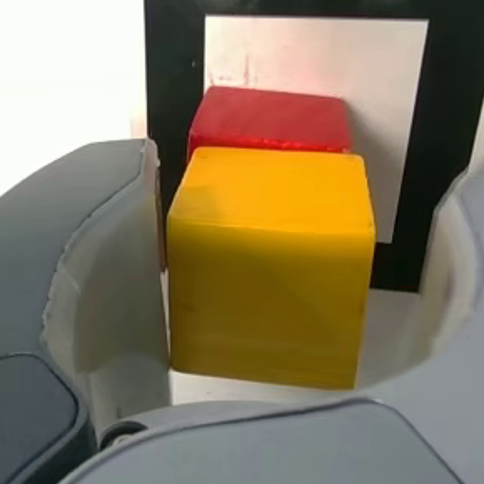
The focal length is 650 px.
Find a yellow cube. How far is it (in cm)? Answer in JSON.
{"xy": [269, 281], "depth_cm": 12.4}
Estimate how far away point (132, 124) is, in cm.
20.9
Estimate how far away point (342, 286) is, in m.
0.121
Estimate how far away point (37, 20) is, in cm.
20.1
